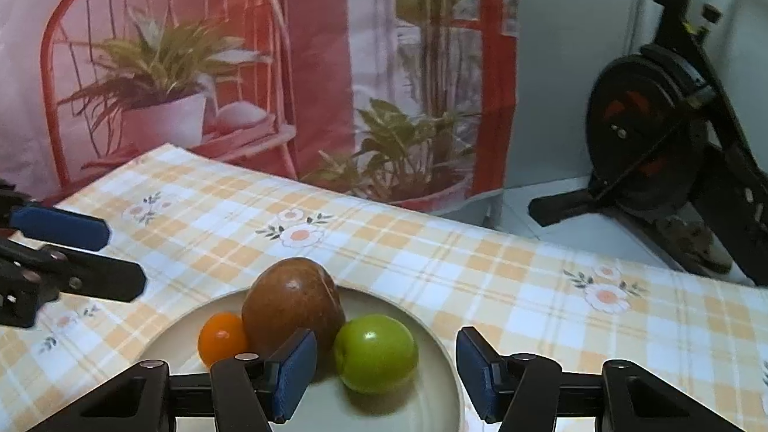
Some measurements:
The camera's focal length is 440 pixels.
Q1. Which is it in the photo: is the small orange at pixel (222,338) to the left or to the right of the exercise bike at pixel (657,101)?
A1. left

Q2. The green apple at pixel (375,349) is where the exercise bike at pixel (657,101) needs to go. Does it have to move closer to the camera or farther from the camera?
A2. closer

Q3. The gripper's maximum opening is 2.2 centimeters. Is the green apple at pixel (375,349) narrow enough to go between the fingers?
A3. no

